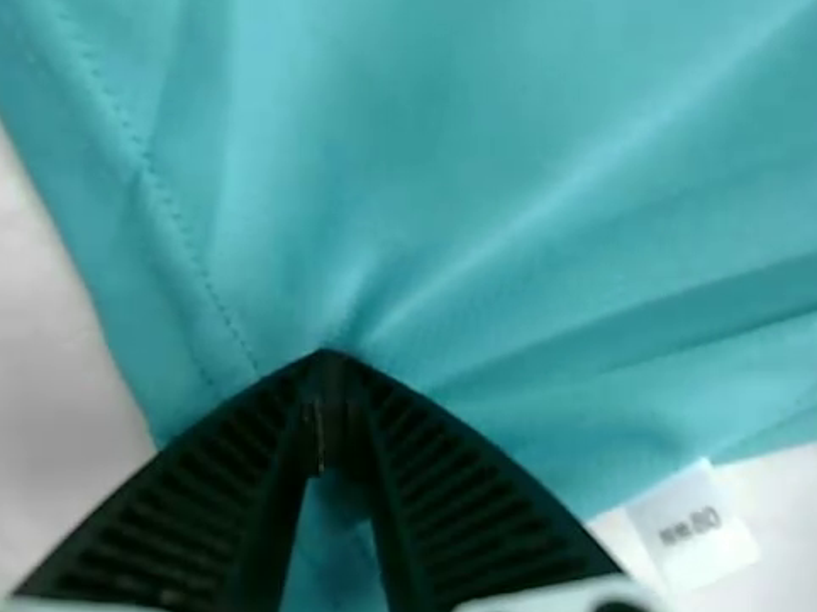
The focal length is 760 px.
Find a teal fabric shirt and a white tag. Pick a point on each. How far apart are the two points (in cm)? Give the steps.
Teal fabric shirt: at (551, 139), depth ≈ 11.0 cm
White tag: at (697, 539), depth ≈ 13.1 cm
Gap in the image plane ≈ 7.1 cm
Depth gap = 13.1 - 11.0 = 2.1 cm
Total distance = √(gap in the image plane² + depth gap²) = √(7.1² + 2.1²) = 7.4 cm
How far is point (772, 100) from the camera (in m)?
0.110
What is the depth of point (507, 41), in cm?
10.6
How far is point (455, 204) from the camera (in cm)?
11.3
